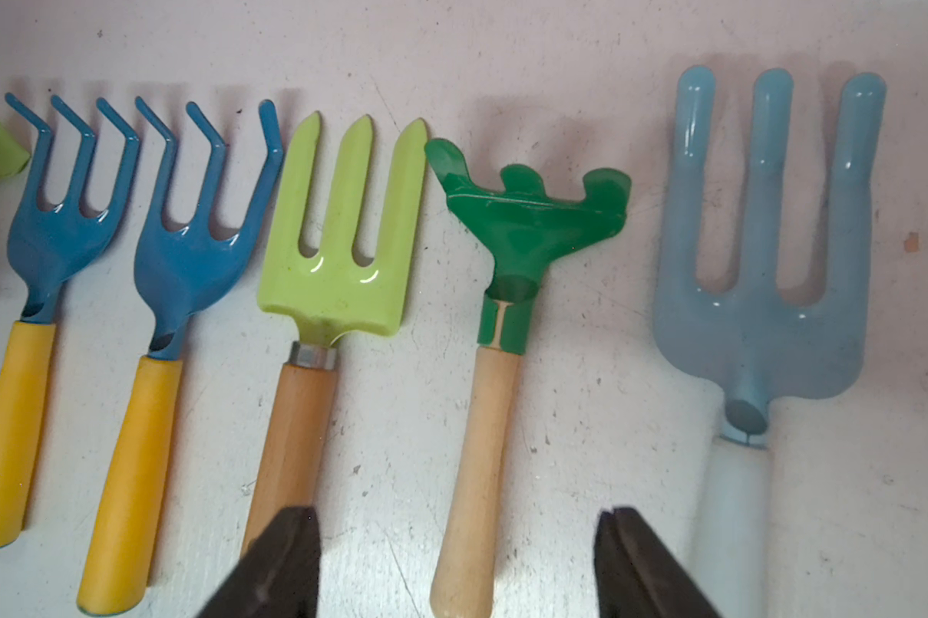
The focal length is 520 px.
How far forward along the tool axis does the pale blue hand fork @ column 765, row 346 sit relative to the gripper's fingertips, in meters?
0.079 meters.
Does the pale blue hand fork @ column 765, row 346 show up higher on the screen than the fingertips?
Yes.
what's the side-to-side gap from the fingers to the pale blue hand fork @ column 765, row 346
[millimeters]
Right by 98 millimeters.
